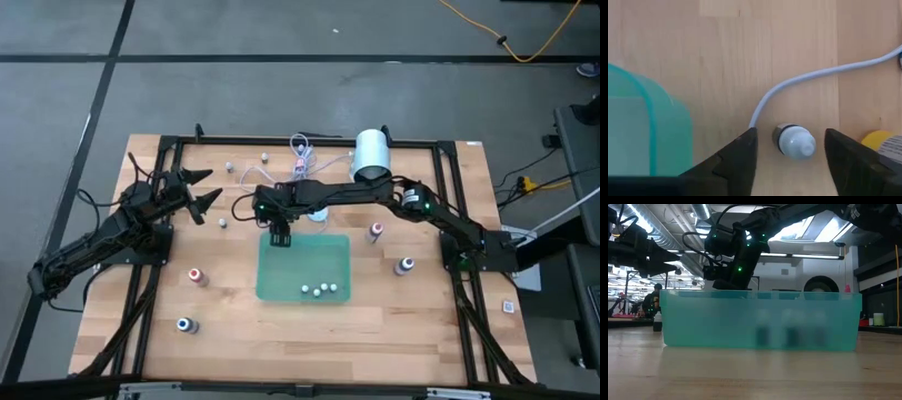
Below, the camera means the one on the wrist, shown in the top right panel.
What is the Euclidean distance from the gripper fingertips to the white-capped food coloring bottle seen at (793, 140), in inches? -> 0.5 in
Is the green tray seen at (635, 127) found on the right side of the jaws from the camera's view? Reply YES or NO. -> NO
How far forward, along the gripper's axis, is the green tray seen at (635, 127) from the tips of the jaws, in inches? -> 0.7 in
